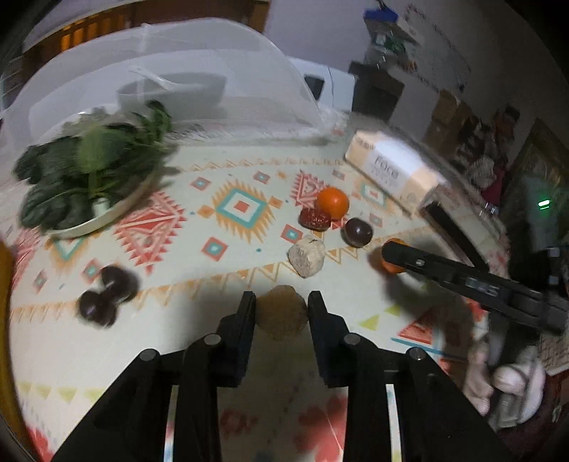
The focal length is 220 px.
Of the pair the spot at (295, 101) and the spot at (394, 289), the one farther out is the spot at (295, 101).
Of the pair the spot at (192, 127) and the spot at (142, 322), the one farther out is the spot at (192, 127).
Of the pair the spot at (148, 278) and the spot at (331, 189), the one farther out is the spot at (331, 189).
